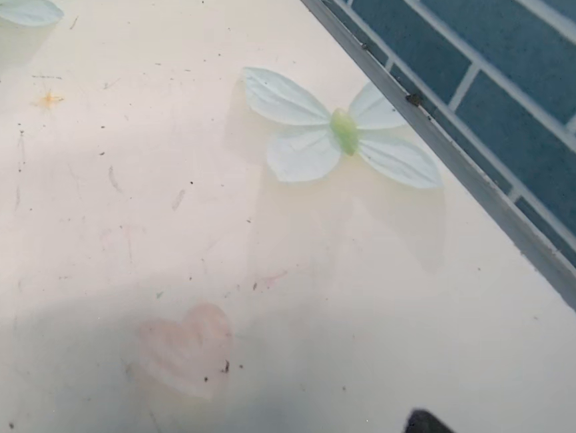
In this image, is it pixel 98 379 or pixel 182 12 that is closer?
pixel 98 379

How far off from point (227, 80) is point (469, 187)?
0.447 feet

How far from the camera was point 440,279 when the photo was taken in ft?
0.73

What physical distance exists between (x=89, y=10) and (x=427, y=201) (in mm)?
234

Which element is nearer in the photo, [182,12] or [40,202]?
[40,202]

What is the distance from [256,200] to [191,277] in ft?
0.17

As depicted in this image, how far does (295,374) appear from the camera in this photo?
0.18m

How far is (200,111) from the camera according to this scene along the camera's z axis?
0.804 feet

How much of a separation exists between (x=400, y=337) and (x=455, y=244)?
0.187ft

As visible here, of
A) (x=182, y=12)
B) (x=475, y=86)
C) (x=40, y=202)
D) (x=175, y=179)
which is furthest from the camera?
(x=475, y=86)

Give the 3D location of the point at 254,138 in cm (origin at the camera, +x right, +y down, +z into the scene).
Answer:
(-1.9, -3.9, 24.3)

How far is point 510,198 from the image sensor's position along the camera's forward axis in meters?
0.33

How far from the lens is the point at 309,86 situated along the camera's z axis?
0.909 ft

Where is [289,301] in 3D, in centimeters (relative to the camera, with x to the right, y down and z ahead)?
(-0.2, 3.2, 19.5)

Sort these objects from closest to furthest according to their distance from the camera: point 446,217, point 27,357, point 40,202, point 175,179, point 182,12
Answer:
point 27,357 < point 40,202 < point 175,179 < point 446,217 < point 182,12

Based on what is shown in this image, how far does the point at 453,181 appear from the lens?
0.26m

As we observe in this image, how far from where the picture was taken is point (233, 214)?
0.21 metres

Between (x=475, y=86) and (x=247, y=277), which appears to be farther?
(x=475, y=86)

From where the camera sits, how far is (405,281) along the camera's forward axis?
0.22m

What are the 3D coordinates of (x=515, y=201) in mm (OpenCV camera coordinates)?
(135, -11, 330)

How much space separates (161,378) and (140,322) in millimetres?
22

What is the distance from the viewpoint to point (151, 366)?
16.5 centimetres
